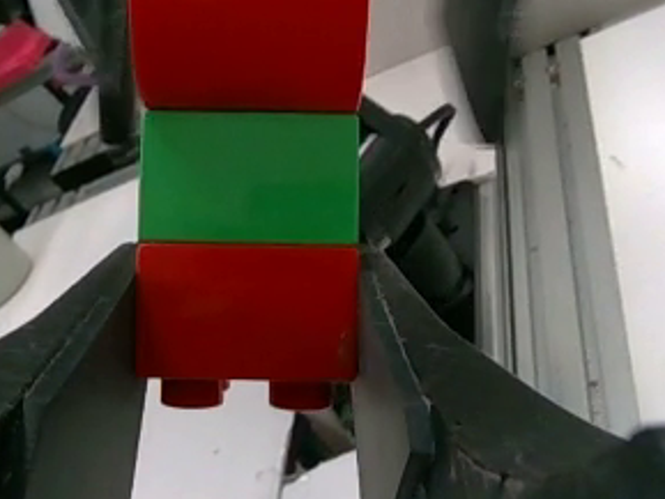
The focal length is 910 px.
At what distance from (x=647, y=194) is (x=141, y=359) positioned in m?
0.49

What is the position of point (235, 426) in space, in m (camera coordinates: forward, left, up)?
(0.624, 0.066, -0.118)

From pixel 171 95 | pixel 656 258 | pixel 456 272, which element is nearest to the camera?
pixel 171 95

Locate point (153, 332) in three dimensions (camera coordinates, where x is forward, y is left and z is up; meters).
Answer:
(0.127, 0.025, -0.011)

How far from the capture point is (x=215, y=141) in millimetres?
124

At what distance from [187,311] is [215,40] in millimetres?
38

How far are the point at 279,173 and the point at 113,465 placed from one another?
0.04m

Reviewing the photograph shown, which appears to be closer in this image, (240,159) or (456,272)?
(240,159)

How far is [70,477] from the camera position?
0.09m

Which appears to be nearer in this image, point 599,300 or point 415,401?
point 415,401

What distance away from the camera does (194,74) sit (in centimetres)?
12.0

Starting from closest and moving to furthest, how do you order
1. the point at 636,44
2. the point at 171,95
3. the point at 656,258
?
the point at 171,95 < the point at 656,258 < the point at 636,44

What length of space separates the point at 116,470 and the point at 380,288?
1.64 inches

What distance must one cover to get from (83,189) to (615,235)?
66.9cm

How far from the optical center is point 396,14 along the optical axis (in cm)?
78.7

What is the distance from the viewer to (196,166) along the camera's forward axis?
0.408 feet

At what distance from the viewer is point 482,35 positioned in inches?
6.73

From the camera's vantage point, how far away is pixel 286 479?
573mm

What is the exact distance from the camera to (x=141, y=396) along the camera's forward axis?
0.14m

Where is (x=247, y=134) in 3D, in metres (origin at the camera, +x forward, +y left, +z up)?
(0.124, 0.012, 0.016)

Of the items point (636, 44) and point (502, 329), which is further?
point (636, 44)

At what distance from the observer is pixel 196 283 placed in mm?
126

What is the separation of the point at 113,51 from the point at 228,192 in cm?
4.8
